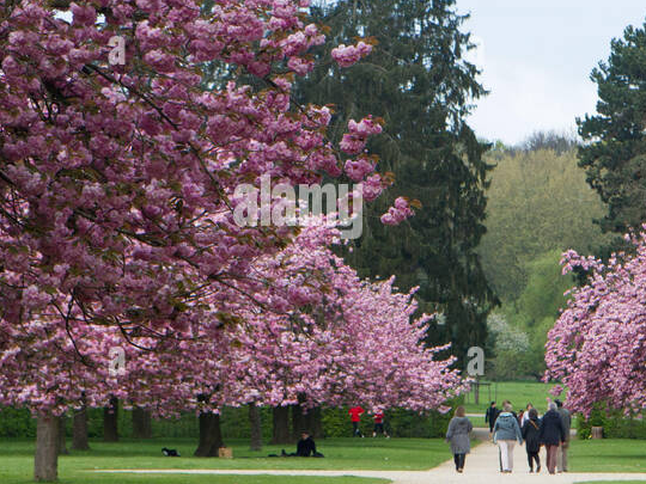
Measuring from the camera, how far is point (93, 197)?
10.7 m

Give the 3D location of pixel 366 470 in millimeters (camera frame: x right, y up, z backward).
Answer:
(1085, -5686, -42704)

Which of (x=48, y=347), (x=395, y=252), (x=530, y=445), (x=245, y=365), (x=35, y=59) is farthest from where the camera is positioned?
(x=395, y=252)

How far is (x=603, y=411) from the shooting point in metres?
70.4

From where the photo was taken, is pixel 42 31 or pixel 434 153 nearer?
pixel 42 31

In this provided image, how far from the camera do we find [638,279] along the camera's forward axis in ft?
180

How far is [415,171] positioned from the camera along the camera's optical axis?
64.0 m

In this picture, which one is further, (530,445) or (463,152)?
(463,152)

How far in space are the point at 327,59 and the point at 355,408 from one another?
12.8 meters

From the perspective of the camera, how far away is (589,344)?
58.0 m

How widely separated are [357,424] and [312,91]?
43.4 feet

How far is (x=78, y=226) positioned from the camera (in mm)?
11136

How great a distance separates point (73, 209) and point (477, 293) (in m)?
56.1

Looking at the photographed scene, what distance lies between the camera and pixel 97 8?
1086 cm

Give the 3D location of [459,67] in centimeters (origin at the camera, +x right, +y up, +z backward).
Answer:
(527, 673, -6636)

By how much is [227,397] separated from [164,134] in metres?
29.5

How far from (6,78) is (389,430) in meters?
60.9

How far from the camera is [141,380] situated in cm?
3065

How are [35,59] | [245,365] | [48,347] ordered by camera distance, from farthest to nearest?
[245,365] > [48,347] > [35,59]

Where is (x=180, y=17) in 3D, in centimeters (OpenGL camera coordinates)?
(-93, 147, -1123)

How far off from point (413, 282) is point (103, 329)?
4033 cm

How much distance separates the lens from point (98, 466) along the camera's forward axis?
139ft
